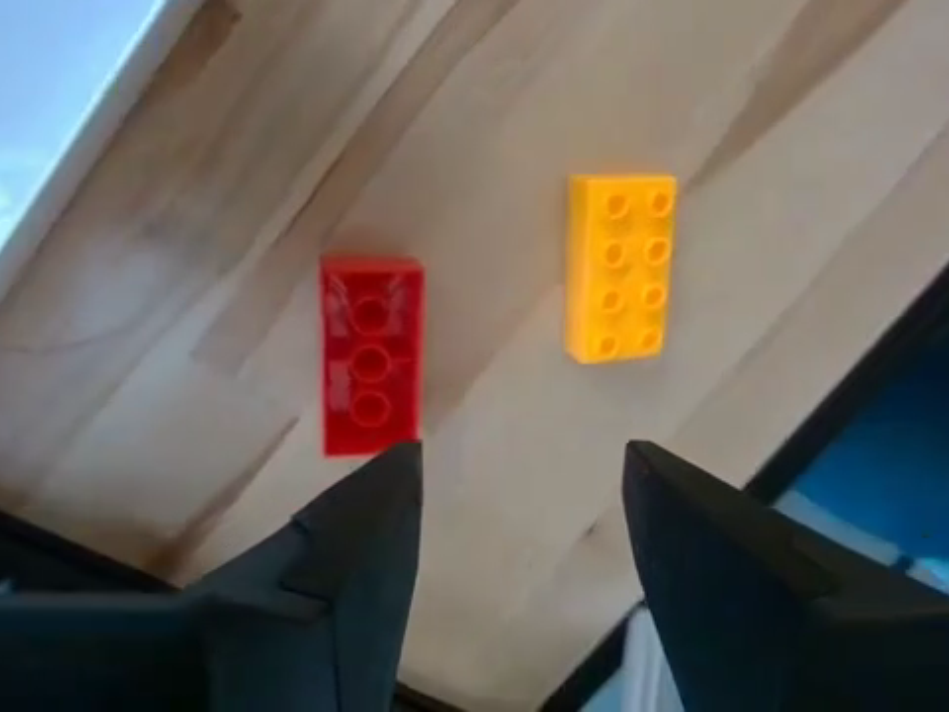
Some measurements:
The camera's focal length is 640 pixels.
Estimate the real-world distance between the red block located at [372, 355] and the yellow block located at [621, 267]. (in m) 0.092
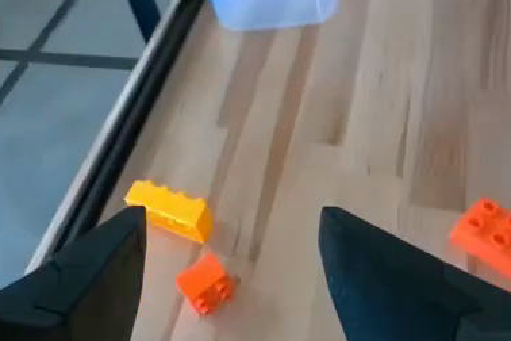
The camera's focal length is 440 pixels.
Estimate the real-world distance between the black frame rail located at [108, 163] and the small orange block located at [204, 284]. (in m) 0.154
